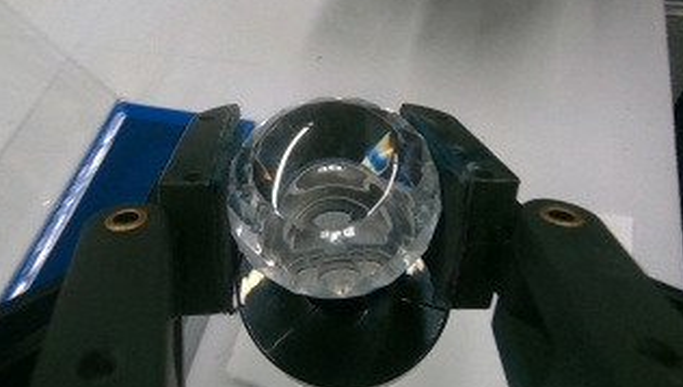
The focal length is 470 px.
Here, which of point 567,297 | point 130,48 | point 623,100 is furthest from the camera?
point 130,48

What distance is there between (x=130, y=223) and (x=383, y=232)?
0.146 ft

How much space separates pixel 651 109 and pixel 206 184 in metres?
0.23

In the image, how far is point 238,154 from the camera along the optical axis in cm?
9.4

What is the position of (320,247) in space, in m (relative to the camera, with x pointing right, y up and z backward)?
(-0.004, -0.010, -0.085)

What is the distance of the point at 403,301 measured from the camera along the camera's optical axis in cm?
10.3

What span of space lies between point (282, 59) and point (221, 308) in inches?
8.19

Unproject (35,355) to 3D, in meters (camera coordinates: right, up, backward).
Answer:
(-0.045, -0.024, -0.065)

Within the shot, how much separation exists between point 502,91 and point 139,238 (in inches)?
8.48

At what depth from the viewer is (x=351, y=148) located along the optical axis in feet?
0.32

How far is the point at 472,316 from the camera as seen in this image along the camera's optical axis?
19.4 cm

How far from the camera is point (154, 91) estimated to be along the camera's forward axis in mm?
268

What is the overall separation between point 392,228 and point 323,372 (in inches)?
1.35

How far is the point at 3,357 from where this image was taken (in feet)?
0.21

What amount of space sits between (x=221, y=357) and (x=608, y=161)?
0.624ft

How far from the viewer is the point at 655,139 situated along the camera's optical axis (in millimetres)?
224

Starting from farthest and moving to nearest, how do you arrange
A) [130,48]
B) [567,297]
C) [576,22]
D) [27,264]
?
1. [130,48]
2. [576,22]
3. [27,264]
4. [567,297]

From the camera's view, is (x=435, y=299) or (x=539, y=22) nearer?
(x=435, y=299)

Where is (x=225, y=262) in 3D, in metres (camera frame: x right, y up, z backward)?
(-0.022, -0.013, -0.086)

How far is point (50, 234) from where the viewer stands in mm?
209

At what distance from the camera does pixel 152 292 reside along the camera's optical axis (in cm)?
6.1

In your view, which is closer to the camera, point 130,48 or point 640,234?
point 640,234
